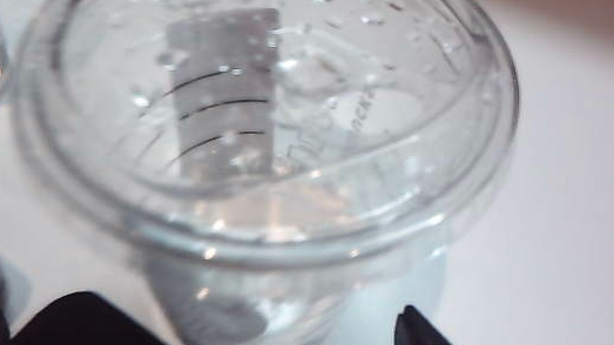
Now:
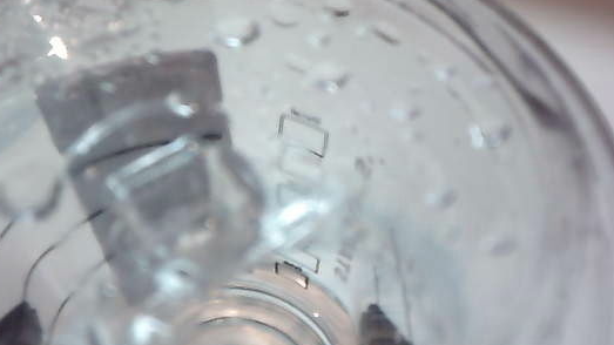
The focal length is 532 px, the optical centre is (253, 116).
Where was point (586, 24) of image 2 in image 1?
[533, 20]
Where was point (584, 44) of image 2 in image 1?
[529, 35]
